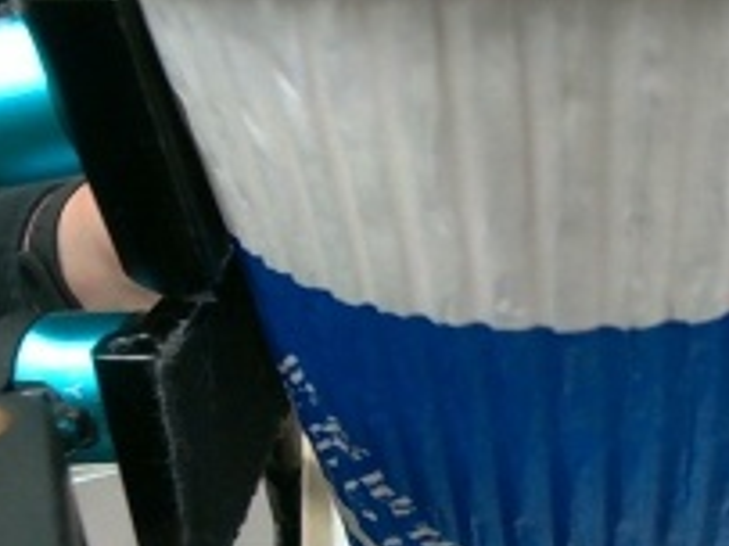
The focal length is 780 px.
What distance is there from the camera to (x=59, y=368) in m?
0.09

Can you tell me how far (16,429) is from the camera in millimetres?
75

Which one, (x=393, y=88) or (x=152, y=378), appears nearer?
(x=393, y=88)

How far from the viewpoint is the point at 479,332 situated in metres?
0.06

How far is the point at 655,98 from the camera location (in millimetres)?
50

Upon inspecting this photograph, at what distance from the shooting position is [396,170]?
5.7 cm

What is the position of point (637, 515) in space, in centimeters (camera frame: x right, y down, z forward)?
(2.5, 2.3, 6.9)

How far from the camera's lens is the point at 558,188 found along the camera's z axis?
0.178 ft

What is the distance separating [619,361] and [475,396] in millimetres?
13

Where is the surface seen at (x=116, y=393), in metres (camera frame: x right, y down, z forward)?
(-0.024, 0.012, 0.081)

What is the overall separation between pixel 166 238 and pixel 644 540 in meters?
0.06

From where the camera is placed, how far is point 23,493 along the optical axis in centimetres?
6.6

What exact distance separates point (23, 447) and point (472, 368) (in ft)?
0.13

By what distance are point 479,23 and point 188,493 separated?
5.8 centimetres

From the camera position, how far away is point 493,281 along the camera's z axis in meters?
0.06

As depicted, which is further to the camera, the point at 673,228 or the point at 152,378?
the point at 152,378

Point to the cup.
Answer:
[594,461]
